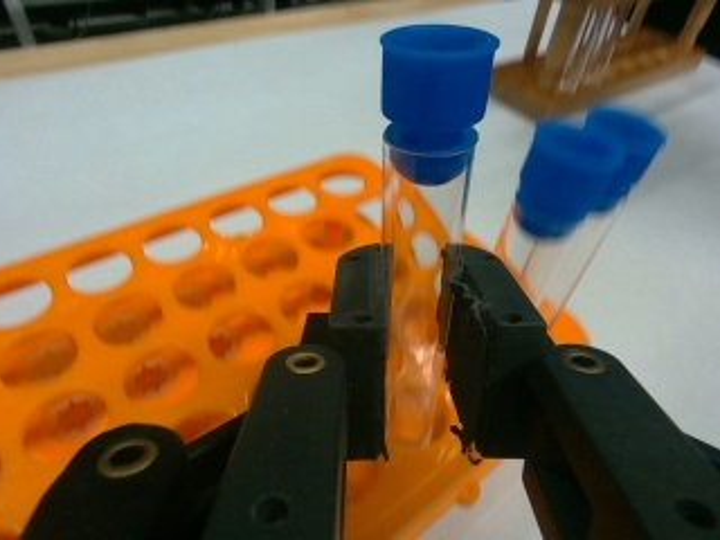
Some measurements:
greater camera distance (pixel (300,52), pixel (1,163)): pixel (300,52)
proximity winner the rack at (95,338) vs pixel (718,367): the rack at (95,338)
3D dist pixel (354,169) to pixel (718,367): 7 inches
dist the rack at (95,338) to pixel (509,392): 4 inches
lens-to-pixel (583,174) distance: 3 inches
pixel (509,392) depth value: 3 inches
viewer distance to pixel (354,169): 8 inches
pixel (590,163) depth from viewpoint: 3 inches
